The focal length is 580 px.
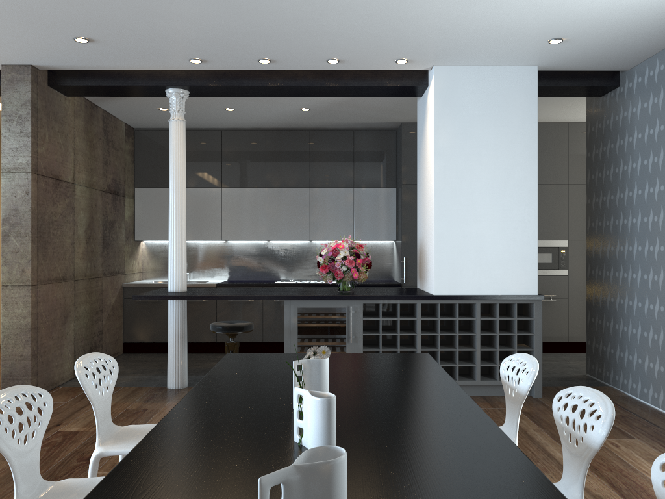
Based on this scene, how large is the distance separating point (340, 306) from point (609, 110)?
3.29 metres

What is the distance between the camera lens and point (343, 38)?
449 cm

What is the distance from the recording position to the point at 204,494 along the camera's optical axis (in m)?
1.44

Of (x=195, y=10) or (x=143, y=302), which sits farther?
(x=143, y=302)

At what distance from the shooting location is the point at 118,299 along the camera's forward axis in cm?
726

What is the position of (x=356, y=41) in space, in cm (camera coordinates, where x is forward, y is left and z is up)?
(457, -19, 165)

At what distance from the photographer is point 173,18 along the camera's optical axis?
13.5 ft

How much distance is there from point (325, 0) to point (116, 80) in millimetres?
2562

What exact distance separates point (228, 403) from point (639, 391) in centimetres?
428

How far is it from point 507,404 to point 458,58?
3.24 meters

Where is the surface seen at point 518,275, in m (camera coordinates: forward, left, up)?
(5.18, -1.67, -0.23)

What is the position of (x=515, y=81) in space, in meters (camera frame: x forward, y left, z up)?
(5.18, -1.64, 1.51)

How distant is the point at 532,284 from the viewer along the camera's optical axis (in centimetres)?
518

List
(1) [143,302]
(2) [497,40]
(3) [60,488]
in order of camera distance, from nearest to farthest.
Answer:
(3) [60,488] < (2) [497,40] < (1) [143,302]

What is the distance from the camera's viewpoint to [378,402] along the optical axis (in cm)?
231

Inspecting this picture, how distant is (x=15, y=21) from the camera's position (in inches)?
164

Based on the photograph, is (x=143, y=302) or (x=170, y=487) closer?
(x=170, y=487)

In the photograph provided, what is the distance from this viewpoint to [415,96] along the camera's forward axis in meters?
5.83

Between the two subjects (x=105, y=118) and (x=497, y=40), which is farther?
(x=105, y=118)

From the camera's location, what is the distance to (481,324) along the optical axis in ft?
18.1

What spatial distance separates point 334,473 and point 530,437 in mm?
3331

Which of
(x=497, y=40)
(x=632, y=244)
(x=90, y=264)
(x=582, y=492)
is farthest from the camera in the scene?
(x=90, y=264)

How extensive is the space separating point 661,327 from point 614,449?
1416 millimetres
